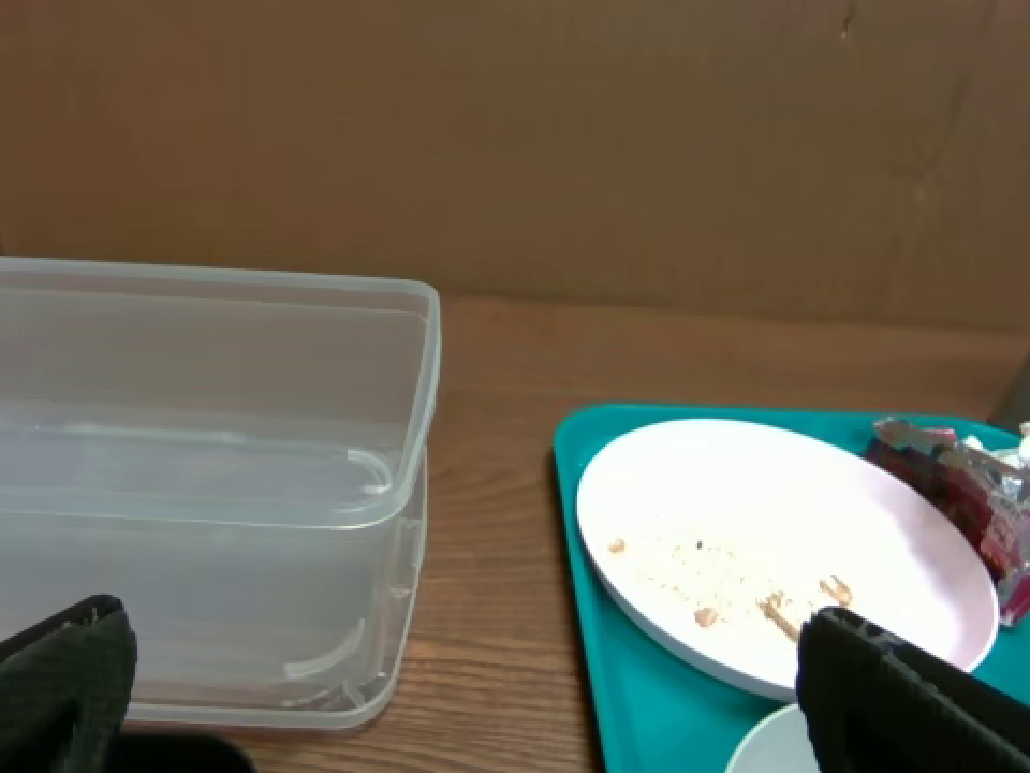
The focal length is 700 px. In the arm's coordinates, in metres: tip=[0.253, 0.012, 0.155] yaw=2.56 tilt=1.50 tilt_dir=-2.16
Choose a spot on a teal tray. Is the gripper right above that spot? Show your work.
Teal tray: pixel (674, 720)
Where the gripper would land: below the image
Offset right in the image ≈ 0.090 m
Offset up in the image ≈ 0.102 m
Image right, in the arm's axes = (cos(yaw), sin(yaw)) = (cos(2.56), sin(2.56)) = (-0.836, 0.549)
Image up, in the arm's axes = (-sin(yaw), cos(yaw)) = (-0.549, -0.836)
Move = offset right × image right + offset up × image up = 0.090 × (-0.836, 0.549) + 0.102 × (-0.549, -0.836) = (-0.131, -0.036) m
Goal = tip + move = (0.253, 0.012) + (-0.131, -0.036) = (0.122, -0.024) m
Distance to move = √((-0.131)² + (-0.036)²) = 0.136 m
Lined up (within 0.02 m)? 0.136 ≥ 0.02, so no
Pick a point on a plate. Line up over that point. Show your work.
Plate: pixel (737, 514)
Where the gripper would land: below the image
Offset right in the image ≈ 0.151 m
Offset up in the image ≈ 0.219 m
Image right, in the arm's axes = (cos(yaw), sin(yaw)) = (cos(2.56), sin(2.56)) = (-0.836, 0.549)
Image up, in the arm's axes = (-sin(yaw), cos(yaw)) = (-0.549, -0.836)
Move = offset right × image right + offset up × image up = 0.151 × (-0.836, 0.549) + 0.219 × (-0.549, -0.836) = (-0.246, -0.100) m
Goal = tip + move = (0.253, 0.012) + (-0.246, -0.100) = (0.007, -0.088) m
Distance to move = √((-0.246)² + (-0.100)²) = 0.266 m
Lined up to begin with (within 0.02 m)? 0.266 ≥ 0.02, so no
